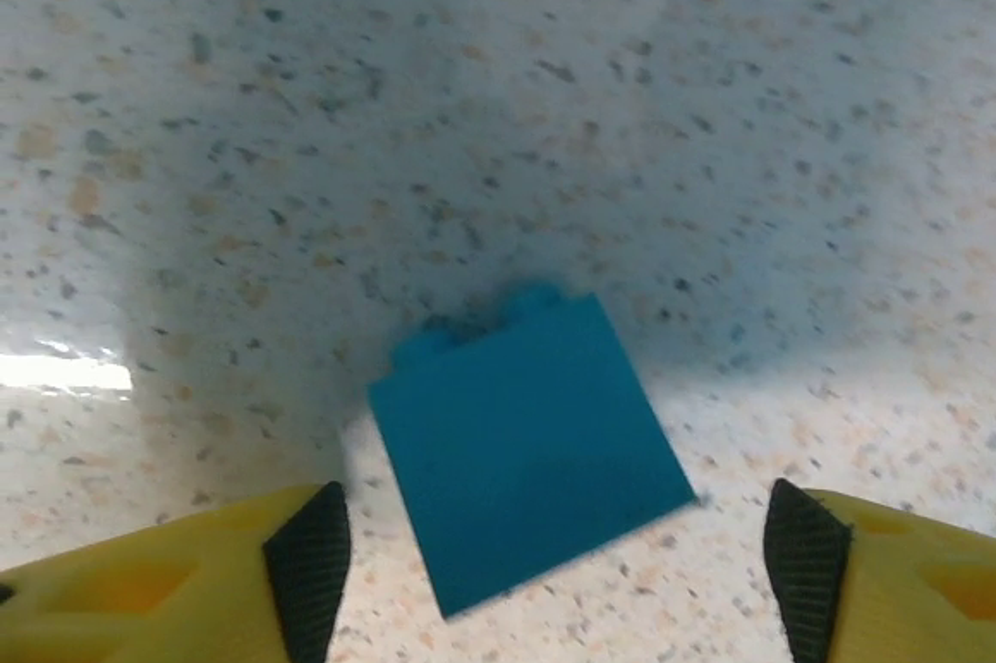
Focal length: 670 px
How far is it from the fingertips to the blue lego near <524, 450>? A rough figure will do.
That's about 2 cm.
